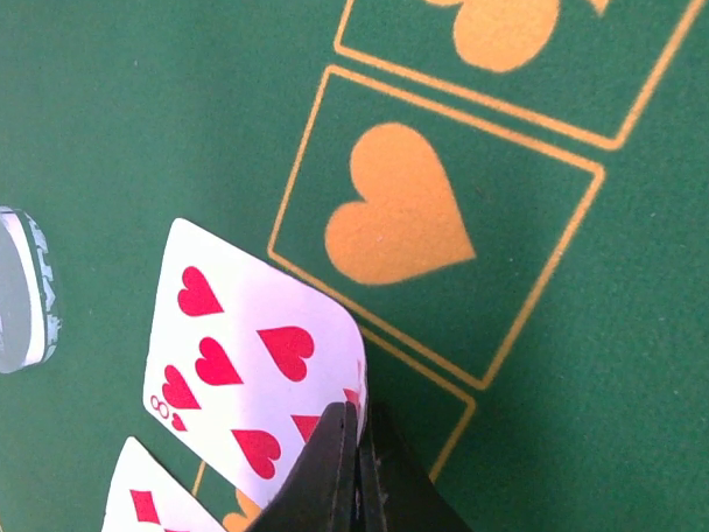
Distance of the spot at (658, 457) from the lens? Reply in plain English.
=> That's 0.071 metres.
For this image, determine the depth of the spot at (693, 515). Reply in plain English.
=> Depth: 0.069 metres.
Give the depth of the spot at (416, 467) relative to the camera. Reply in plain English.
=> Roughly 0.067 metres from the viewpoint.
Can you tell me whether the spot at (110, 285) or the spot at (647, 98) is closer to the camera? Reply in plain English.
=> It's the spot at (647, 98).
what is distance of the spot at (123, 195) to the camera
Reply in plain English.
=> That's 0.128 metres.
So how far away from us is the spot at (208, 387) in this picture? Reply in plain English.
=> About 0.119 metres from the camera.
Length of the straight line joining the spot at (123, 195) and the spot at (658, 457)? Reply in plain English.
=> Estimated: 0.136 metres.
